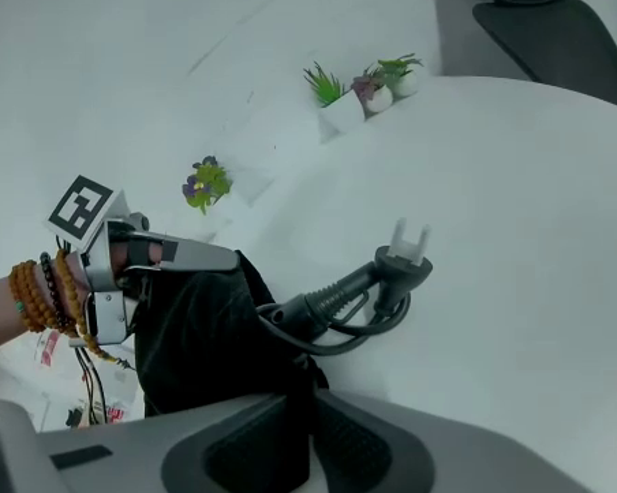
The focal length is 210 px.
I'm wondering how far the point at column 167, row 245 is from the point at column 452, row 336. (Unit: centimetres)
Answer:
22.5
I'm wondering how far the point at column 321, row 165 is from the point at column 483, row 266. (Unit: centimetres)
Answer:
32.8
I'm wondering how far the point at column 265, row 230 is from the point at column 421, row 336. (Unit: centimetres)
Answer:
29.0
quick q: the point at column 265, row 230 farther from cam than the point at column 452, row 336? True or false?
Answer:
true
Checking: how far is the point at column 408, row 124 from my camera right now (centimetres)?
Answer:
28.9
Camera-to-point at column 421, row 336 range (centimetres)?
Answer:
10.5
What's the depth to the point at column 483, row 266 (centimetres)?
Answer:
10.7
